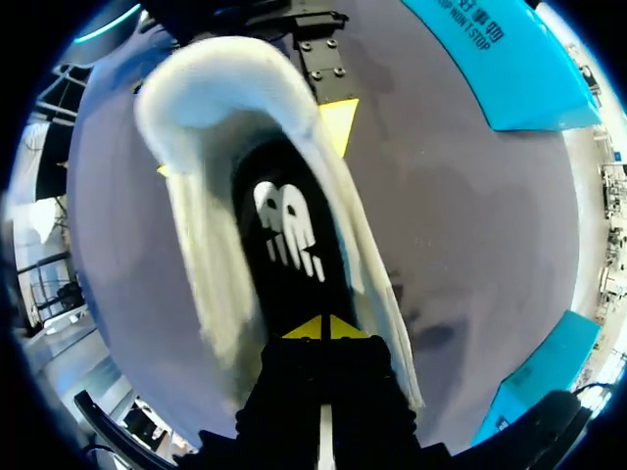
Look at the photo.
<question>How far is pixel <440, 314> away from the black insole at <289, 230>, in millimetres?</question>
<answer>163</answer>
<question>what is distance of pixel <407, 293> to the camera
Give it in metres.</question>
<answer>0.164</answer>
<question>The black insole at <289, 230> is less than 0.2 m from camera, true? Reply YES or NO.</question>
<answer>YES.</answer>
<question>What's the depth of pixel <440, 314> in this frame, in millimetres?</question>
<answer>169</answer>
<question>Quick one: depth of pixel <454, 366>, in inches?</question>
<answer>7.1</answer>
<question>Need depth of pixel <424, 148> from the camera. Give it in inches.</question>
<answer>5.9</answer>
